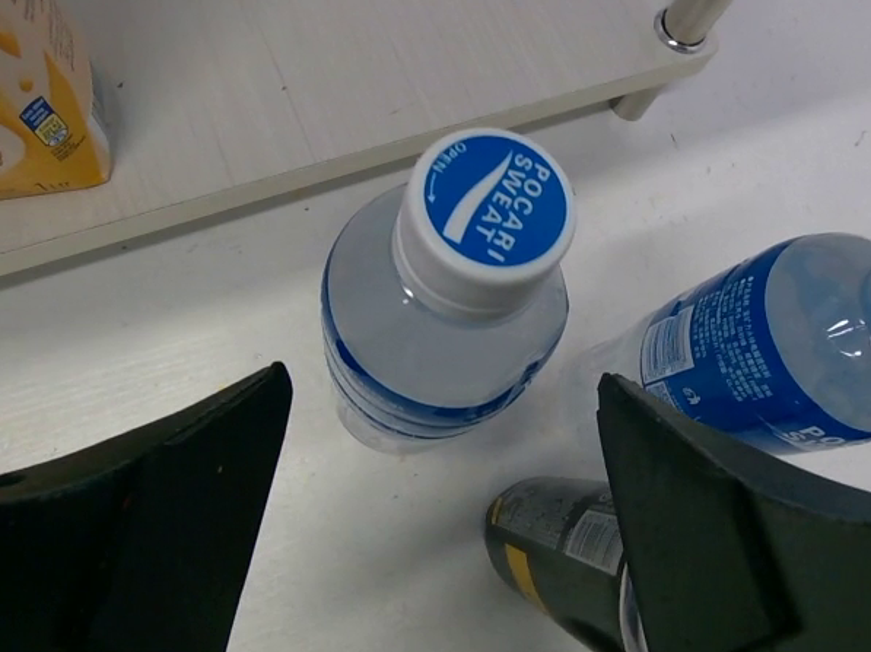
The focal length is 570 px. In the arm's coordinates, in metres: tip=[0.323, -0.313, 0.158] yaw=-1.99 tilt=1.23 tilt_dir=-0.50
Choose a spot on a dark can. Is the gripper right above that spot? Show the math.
Dark can: at (552, 537)
Going straight down, the gripper lands at: (442, 383)
Offset right in the image ≈ 0.048 m
Offset up in the image ≈ -0.040 m
Image right, in the arm's axes = (cos(yaw), sin(yaw)) = (cos(-1.99), sin(-1.99)) = (-0.407, -0.913)
Image up, in the arm's axes = (-sin(yaw), cos(yaw)) = (0.913, -0.407)
Move = offset right · image right + offset up · image up = 0.048 · (-0.407, -0.913) + (-0.040) · (0.913, -0.407) = (-0.056, -0.028) m
Target = tip + move = (0.323, -0.313) + (-0.056, -0.028) = (0.267, -0.341) m
Distance to move = √((-0.056)² + (-0.028)²) = 0.063 m
Lined up (within 0.02 m)? 0.063 ≥ 0.02, so no
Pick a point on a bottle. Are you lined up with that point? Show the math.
Bottle: at (490, 238)
Going straight down, the gripper lands at: (442, 383)
Offset right in the image ≈ -0.003 m
Offset up in the image ≈ 0.011 m
Image right, in the arm's axes = (cos(yaw), sin(yaw)) = (cos(-1.99), sin(-1.99)) = (-0.407, -0.913)
Image up, in the arm's axes = (-sin(yaw), cos(yaw)) = (0.913, -0.407)
Move = offset right · image right + offset up · image up = -0.003 · (-0.407, -0.913) + 0.011 · (0.913, -0.407) = (0.011, -0.002) m
Target = tip + move = (0.323, -0.313) + (0.011, -0.002) = (0.334, -0.315) m
Distance to move = √(0.011² + (-0.002)²) = 0.011 m
Lined up (within 0.02 m)? 0.011 < 0.02, so yes
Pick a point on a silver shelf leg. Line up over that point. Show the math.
Silver shelf leg: at (682, 26)
Going straight down, the gripper lands at: (442, 383)
Offset right in the image ≈ 0.132 m
Offset up in the image ≈ 0.209 m
Image right, in the arm's axes = (cos(yaw), sin(yaw)) = (cos(-1.99), sin(-1.99)) = (-0.407, -0.913)
Image up, in the arm's axes = (-sin(yaw), cos(yaw)) = (0.913, -0.407)
Move = offset right · image right + offset up · image up = 0.132 · (-0.407, -0.913) + 0.209 · (0.913, -0.407) = (0.137, -0.206) m
Target = tip + move = (0.323, -0.313) + (0.137, -0.206) = (0.460, -0.519) m
Distance to move = √(0.137² + (-0.206)²) = 0.247 m
Lined up to begin with (within 0.02 m)? 0.247 ≥ 0.02, so no
